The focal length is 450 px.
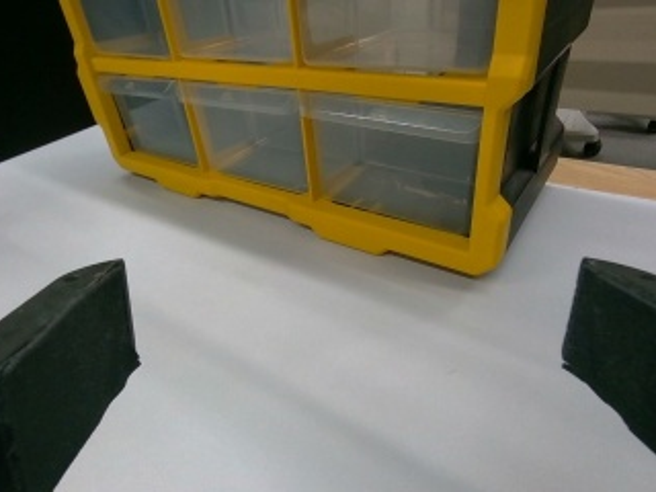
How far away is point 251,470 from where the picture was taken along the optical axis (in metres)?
0.189

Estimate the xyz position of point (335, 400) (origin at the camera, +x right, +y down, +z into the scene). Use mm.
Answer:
(3, 74, 214)

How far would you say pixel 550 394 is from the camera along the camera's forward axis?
20.6 centimetres

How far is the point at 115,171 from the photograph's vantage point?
47.8 cm

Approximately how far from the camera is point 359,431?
0.199m

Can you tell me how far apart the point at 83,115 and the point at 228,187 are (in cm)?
123.3

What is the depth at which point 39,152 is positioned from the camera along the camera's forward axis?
56.2 centimetres

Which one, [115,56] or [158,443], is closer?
[158,443]

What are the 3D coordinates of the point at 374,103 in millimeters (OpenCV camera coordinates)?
(26, -81, 254)

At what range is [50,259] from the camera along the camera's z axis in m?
0.345

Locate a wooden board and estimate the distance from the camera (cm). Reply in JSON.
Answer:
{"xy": [652, 183], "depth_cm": 37.0}

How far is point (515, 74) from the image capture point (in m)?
0.201

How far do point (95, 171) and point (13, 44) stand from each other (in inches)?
38.40

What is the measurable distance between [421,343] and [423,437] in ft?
0.180

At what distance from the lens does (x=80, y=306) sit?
72 millimetres

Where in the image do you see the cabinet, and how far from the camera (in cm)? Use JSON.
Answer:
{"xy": [335, 124], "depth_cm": 28.7}

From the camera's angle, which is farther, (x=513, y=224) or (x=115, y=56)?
(x=115, y=56)

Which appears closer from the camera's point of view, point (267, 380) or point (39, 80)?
point (267, 380)

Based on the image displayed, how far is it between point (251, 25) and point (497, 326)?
23.6 cm
